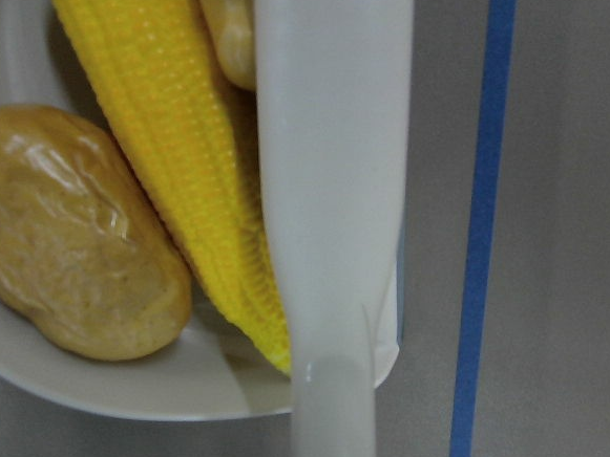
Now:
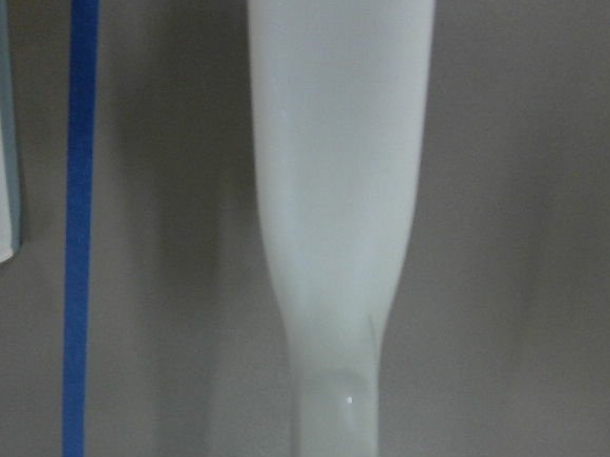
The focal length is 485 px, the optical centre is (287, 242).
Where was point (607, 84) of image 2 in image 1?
out of view
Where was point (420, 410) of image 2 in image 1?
out of view
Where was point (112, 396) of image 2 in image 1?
[497, 452]
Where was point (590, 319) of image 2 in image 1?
out of view
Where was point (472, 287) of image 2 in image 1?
out of view
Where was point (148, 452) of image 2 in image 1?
out of view
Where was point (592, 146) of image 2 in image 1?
out of view
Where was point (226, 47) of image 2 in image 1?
out of view
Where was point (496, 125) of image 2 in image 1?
out of view
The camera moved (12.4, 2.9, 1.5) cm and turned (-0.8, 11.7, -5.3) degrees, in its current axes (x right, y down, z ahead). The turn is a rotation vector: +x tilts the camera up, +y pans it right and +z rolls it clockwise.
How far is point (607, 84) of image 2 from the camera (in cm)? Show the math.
Same point in image 1: out of view, so can't triangulate
Depth by eye ≈ 22.9 cm
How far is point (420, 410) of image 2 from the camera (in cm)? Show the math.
Same point in image 1: out of view, so can't triangulate
Depth by eye ≈ 26.4 cm
